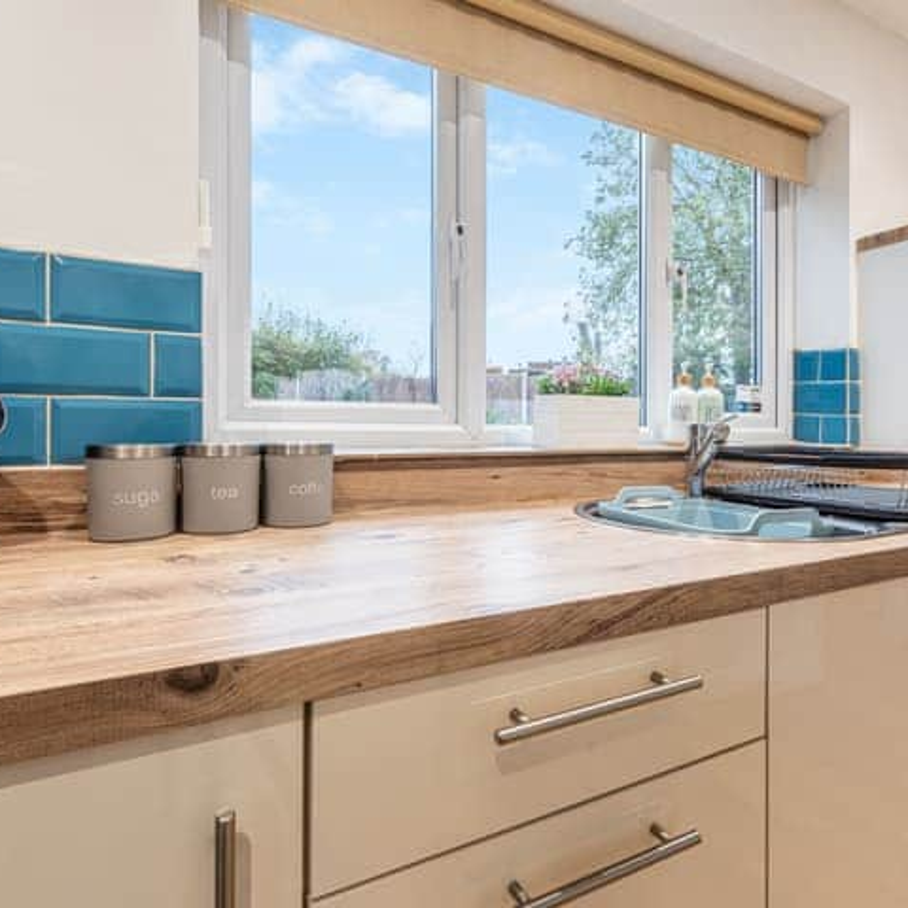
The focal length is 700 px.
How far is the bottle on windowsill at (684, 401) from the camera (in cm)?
189.7
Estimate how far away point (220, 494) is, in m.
1.021
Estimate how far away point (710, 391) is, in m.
1.911
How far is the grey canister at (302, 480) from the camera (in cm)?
109.6
